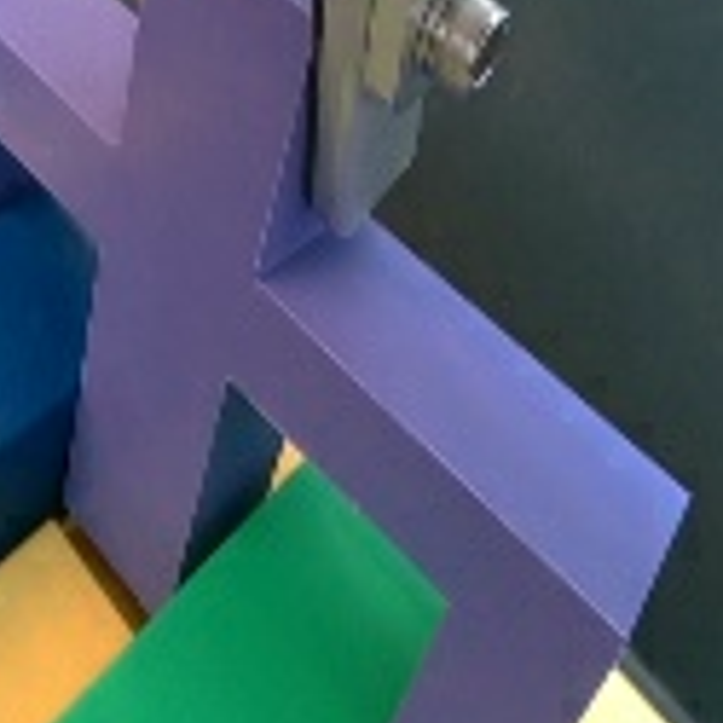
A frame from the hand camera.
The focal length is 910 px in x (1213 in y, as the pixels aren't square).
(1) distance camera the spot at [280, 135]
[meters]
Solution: 0.126
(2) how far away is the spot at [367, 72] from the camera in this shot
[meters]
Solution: 0.118
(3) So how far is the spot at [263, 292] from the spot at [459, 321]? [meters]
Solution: 0.033
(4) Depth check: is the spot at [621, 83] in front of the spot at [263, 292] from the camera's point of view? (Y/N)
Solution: N
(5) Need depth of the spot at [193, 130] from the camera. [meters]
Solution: 0.134
